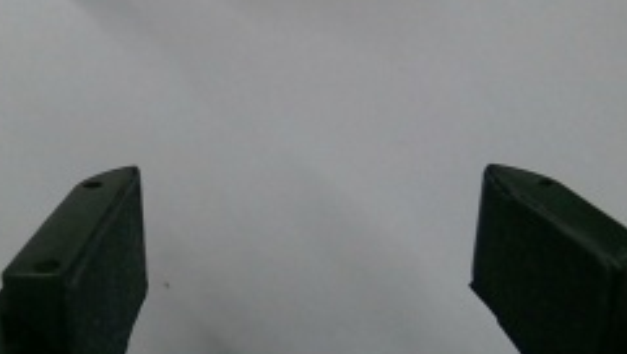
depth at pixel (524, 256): 3.5 in.
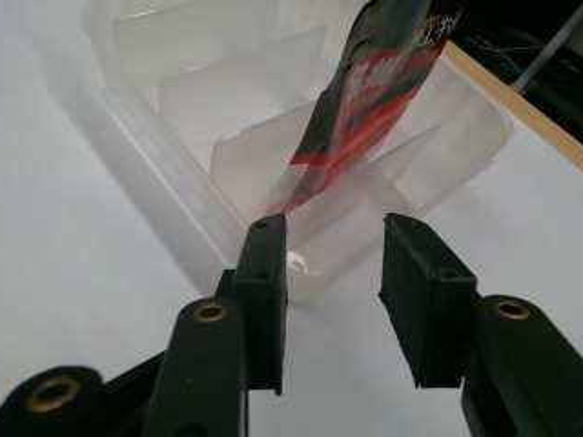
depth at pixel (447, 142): 9.5 in.
